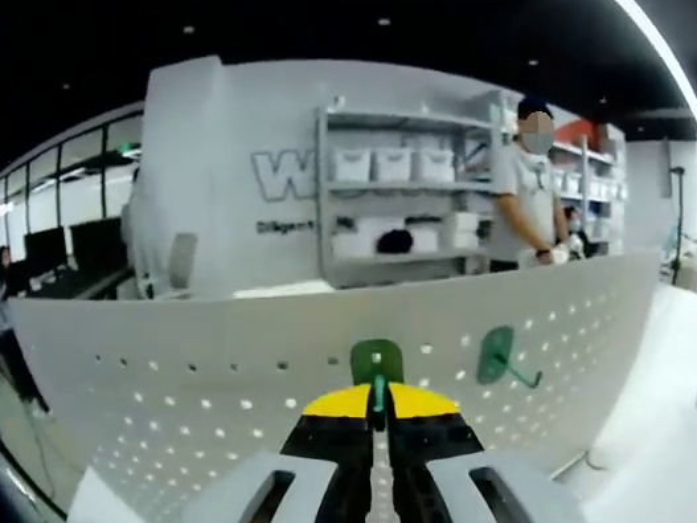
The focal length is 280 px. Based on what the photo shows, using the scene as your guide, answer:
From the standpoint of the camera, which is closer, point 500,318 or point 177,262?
point 500,318

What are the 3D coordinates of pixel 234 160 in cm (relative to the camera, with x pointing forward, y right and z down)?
(229.1, -104.6, -89.3)

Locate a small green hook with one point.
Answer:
(376, 362)

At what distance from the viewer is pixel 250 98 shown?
2.171 metres

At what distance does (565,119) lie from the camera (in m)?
2.684

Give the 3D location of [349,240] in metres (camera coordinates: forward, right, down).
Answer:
(2.255, 0.010, -0.169)

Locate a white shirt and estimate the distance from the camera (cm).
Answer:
(525, 188), 114.8 cm

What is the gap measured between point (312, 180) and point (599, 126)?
4.443m

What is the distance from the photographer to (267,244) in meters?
2.550

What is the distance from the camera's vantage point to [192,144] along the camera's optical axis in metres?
2.057

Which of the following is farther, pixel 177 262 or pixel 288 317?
pixel 177 262

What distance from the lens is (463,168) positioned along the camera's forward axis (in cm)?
238.0

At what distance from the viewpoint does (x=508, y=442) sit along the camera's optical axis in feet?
0.620

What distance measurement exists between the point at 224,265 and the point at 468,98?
3.097 metres

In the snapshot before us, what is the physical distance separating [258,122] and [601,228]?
14.647 ft

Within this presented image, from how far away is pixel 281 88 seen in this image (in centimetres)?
220.3

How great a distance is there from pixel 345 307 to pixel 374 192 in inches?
98.17

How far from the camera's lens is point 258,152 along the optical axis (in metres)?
2.326

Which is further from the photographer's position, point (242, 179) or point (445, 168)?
point (242, 179)
